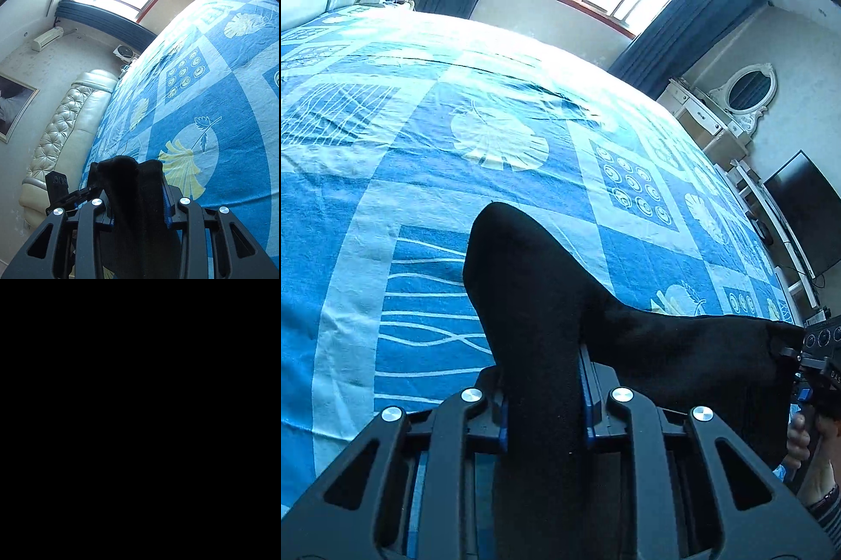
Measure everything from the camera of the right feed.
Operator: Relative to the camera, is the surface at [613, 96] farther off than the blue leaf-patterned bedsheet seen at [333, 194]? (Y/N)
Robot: Y.
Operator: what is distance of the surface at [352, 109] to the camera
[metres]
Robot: 0.189 metres.
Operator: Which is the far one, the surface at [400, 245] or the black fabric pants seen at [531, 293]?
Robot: The surface at [400, 245].
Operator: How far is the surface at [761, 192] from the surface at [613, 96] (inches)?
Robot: 64.2 inches.
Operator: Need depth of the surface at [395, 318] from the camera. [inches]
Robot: 5.4 inches.
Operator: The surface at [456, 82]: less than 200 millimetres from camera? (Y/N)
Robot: N.
